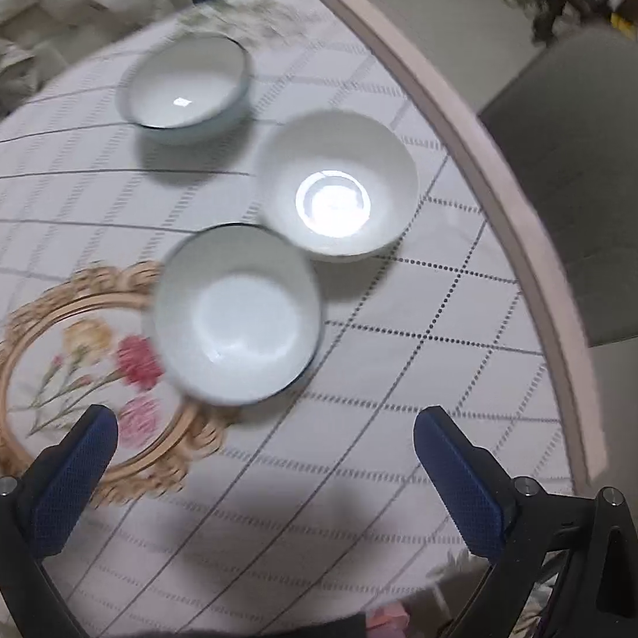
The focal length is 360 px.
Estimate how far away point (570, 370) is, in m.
0.212
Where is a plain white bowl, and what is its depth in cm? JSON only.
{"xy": [236, 316], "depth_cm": 24.6}
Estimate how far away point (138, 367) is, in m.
0.249
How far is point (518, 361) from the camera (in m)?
0.219
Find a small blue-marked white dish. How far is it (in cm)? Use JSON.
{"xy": [184, 92], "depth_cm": 27.6}
